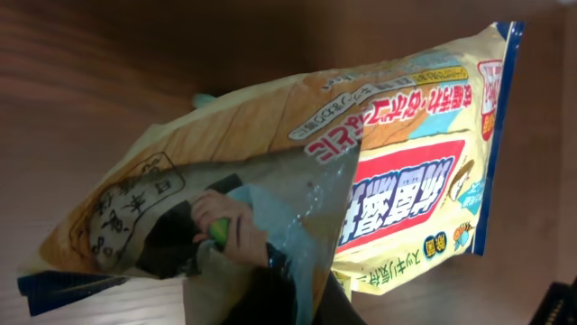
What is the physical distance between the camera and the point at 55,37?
22.1 centimetres

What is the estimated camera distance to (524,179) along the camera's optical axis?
617 millimetres

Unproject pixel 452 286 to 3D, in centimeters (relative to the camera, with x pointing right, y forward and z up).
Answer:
(27.4, 49.3, -21.1)

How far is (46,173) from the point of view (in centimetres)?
22.0

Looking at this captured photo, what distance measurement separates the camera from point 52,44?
0.22 metres

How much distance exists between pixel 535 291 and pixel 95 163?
0.89 metres

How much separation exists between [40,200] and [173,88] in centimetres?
13.5

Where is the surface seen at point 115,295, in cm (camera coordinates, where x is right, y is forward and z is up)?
(-14.7, 24.4, -11.2)

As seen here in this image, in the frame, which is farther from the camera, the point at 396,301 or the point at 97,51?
the point at 396,301

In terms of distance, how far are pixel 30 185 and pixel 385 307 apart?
42.7 centimetres

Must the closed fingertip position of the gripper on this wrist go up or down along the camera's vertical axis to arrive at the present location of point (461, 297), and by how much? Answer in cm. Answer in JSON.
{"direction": "down", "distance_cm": 20.3}

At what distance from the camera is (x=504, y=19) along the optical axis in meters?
0.56

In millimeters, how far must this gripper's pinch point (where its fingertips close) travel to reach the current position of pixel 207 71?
233

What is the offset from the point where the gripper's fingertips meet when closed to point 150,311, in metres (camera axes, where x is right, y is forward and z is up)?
(-0.124, 0.163, -0.099)

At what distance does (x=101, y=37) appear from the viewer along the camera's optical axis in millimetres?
235

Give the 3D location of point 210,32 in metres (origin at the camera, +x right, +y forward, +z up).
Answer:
(-0.077, 0.279, 0.124)

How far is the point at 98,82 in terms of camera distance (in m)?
0.23

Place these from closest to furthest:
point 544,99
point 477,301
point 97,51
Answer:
1. point 97,51
2. point 477,301
3. point 544,99

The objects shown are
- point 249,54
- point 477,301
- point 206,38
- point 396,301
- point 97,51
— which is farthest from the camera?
point 477,301

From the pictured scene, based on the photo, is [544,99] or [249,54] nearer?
[249,54]

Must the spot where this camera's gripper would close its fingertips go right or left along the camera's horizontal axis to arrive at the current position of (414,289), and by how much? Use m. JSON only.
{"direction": "right", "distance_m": 0.188}

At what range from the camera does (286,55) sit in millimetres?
321

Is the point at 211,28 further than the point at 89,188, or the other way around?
the point at 211,28

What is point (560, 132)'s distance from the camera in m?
0.71

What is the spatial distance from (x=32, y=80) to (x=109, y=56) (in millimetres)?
56

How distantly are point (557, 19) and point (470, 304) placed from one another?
2.231 ft

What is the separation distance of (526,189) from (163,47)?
2.428 feet
